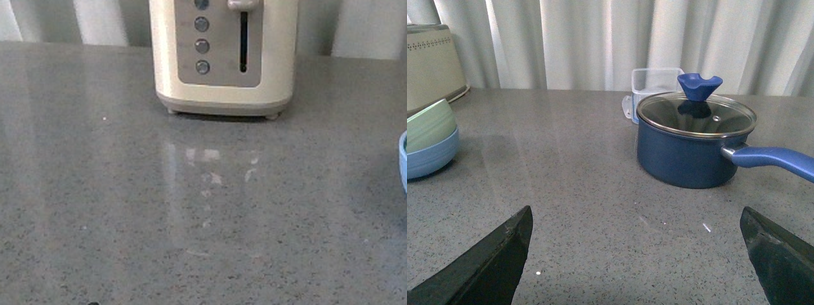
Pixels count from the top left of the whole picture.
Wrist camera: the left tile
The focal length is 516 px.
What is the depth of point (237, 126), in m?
0.552
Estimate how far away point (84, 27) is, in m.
0.789
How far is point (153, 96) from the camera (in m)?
0.619
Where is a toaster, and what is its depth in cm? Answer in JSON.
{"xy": [227, 13], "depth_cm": 48.7}
